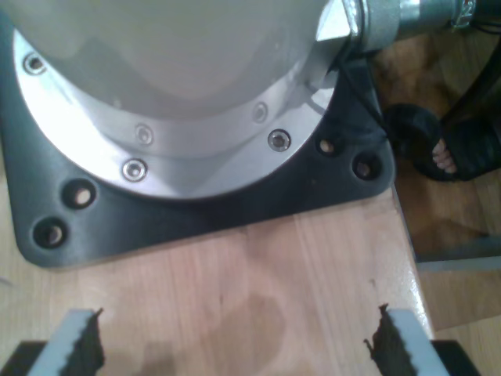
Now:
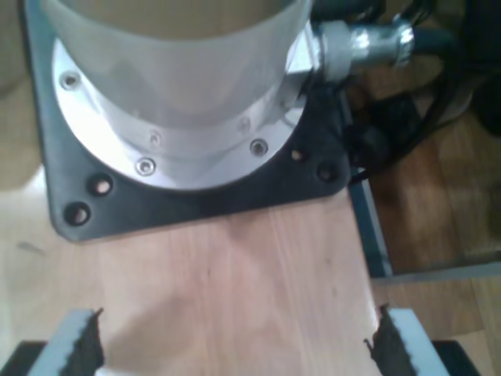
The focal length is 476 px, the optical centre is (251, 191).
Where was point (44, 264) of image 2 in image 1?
[12, 297]
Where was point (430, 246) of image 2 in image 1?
[453, 228]
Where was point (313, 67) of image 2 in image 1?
[351, 32]
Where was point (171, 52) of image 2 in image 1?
moved
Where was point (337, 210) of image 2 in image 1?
[380, 214]
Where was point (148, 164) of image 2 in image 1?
[137, 167]
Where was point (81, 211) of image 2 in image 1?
[56, 229]
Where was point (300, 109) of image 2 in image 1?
[330, 88]
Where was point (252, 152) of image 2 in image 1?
[271, 146]
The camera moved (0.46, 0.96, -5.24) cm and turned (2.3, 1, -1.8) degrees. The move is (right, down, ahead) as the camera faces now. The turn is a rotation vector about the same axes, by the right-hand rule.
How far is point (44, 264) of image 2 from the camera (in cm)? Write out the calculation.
Match in image 1: (12, 297)
Lens distortion: small
Without the rotation = (12, 297) rotated by (-2.3, -1, 1.8) degrees = (-4, 310)
Shift in x = -4 − 44 = -48 px
Pixels from centre = -4 − 251 = -255 px
Depth = (focal length × move right − pixels from centre × move ahead) ÷ shift = (476 × 0.46 − (-255) × (-5.24)) ÷ (-48) = (218.96 − 1336.2) ÷ (-48) = -1117.24 ÷ (-48) = 23.3 cm
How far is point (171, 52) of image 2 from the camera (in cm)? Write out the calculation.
Match in image 1: it moved, so can't triangulate
Depth ≈ 11.9 cm
